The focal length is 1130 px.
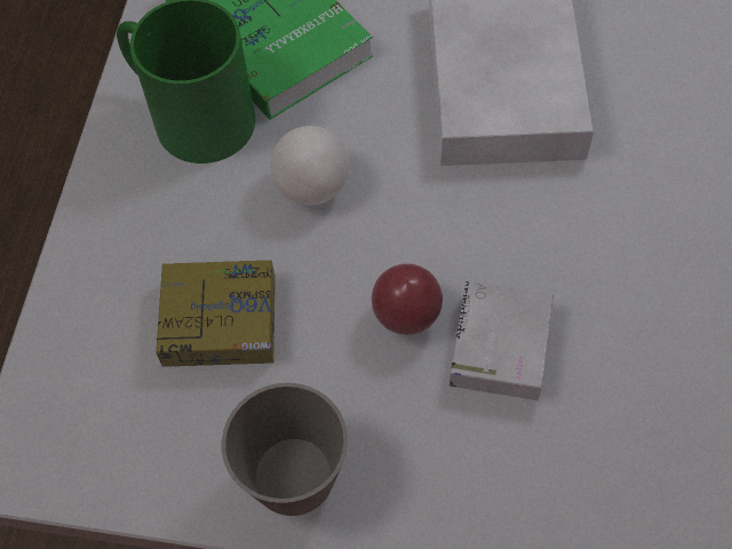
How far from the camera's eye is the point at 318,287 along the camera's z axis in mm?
939

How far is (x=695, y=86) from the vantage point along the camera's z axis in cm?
102.8

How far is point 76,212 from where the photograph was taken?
980 millimetres

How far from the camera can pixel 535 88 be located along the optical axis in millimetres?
978

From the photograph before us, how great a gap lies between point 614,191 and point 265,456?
0.376 meters

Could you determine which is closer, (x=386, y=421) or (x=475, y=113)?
(x=386, y=421)

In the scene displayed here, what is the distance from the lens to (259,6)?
41.39 inches

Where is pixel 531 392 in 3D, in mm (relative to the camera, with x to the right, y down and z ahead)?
(128, 91, 874)

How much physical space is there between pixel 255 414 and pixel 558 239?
0.998 ft

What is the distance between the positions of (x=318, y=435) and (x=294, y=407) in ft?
0.108

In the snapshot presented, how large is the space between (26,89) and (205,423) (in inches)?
53.95

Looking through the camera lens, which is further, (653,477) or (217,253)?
(217,253)

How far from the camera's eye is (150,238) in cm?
96.6

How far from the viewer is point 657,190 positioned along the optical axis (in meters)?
0.976

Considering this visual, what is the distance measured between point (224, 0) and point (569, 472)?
0.534 m

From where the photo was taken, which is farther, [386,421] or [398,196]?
[398,196]

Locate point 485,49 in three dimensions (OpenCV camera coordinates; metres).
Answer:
(0.106, -0.199, 1.000)

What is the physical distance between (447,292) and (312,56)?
256 mm

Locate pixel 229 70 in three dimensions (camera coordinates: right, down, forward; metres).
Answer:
(-0.111, -0.165, 0.918)

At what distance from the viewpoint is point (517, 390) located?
0.875 metres

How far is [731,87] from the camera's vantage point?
1.026 metres
